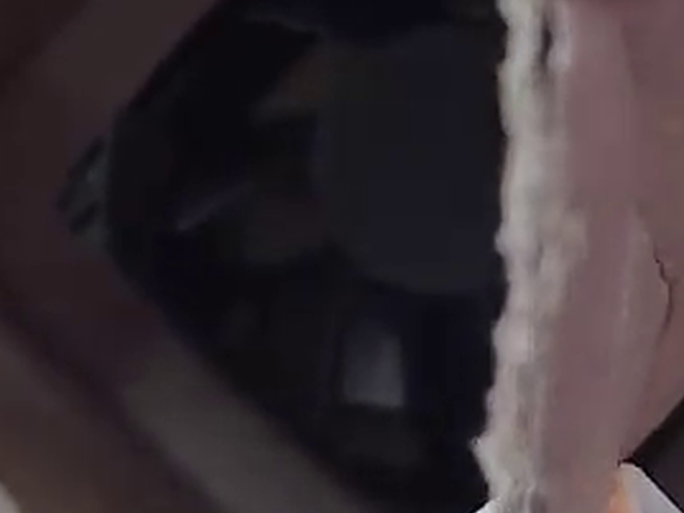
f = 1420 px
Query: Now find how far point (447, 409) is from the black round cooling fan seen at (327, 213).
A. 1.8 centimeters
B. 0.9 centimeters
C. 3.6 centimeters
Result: C
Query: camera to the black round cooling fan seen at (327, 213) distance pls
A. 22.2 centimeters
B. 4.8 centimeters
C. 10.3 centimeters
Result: A
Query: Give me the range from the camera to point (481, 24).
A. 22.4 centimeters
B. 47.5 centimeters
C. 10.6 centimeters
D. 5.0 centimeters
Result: A
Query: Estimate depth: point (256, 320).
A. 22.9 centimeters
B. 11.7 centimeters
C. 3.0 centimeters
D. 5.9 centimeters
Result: A
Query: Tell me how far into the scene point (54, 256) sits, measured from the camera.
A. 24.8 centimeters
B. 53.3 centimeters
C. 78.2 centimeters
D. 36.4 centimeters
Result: A
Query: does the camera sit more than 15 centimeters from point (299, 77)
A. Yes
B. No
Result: A
